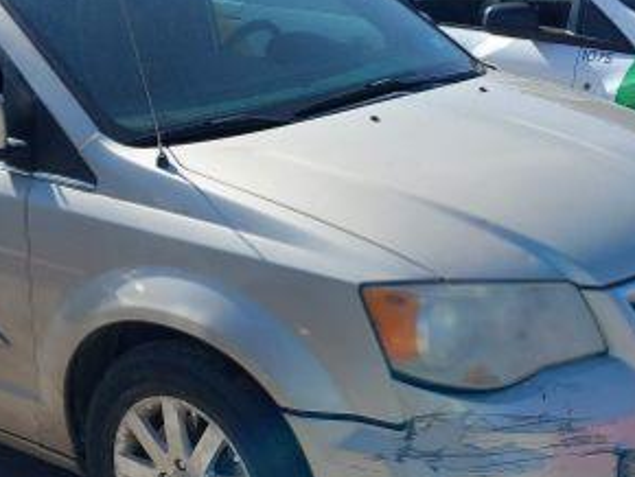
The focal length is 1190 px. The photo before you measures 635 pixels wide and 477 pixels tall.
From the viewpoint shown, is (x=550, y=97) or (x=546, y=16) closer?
(x=550, y=97)

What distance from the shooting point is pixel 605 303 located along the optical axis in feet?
8.79

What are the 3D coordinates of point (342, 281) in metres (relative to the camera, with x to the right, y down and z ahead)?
(0.05, 0.09, 2.57)

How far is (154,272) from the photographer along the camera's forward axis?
9.24 ft

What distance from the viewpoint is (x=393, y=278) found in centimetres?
256

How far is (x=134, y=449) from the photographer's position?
3056mm

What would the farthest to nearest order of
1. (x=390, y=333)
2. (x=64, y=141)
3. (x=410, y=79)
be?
(x=410, y=79) → (x=64, y=141) → (x=390, y=333)

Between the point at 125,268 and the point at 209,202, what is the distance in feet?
0.92

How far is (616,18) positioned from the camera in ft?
20.5

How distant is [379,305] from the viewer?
2554 millimetres

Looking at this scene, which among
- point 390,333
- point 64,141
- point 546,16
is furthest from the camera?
point 546,16

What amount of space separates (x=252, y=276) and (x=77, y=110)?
2.43 ft

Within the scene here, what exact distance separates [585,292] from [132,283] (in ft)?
3.41

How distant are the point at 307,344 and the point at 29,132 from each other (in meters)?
1.02

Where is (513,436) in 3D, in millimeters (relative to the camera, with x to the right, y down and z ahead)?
(401, 410, 2510)

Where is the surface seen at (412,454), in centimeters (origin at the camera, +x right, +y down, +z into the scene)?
(20, 45, 253)

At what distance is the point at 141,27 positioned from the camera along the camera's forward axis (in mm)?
3395

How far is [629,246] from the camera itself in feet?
9.22

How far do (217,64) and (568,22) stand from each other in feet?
11.3

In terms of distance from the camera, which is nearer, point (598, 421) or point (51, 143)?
point (598, 421)

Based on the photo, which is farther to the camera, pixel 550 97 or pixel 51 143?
pixel 550 97

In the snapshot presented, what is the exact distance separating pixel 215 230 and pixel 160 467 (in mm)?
660

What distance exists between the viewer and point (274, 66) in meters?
3.55
